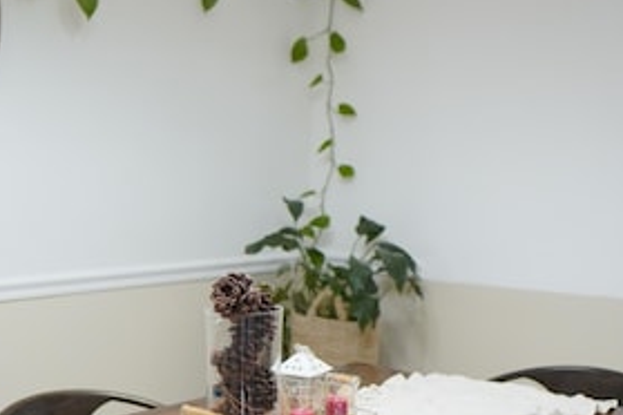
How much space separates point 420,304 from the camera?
3.67 m

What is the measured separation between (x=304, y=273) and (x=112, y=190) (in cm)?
80

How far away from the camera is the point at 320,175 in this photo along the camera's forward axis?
13.0ft

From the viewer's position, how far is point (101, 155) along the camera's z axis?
3167 millimetres

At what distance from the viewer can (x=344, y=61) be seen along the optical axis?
3902 mm

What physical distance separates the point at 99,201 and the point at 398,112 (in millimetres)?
1177

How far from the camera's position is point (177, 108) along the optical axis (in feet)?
11.3

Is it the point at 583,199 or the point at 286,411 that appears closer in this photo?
the point at 286,411

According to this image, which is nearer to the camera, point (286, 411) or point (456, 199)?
point (286, 411)

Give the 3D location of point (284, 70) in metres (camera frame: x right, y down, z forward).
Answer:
(-0.11, -0.51, 3.85)

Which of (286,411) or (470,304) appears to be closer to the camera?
(286,411)

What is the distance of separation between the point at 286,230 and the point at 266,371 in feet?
6.65

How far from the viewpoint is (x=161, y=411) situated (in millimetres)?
2104

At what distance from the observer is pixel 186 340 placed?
3452mm

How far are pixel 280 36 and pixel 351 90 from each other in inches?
13.1

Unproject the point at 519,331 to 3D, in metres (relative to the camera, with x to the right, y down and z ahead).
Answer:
(0.68, 0.41, 3.44)

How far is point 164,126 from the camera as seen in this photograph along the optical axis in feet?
11.1

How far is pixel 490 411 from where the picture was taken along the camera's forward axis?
2111 millimetres

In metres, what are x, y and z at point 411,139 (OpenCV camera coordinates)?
(0.35, -0.24, 3.72)

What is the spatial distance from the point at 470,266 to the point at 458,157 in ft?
1.24

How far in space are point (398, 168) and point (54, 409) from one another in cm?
187

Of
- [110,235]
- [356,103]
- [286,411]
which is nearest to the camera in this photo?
[286,411]

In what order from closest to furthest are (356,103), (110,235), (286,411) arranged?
(286,411), (110,235), (356,103)
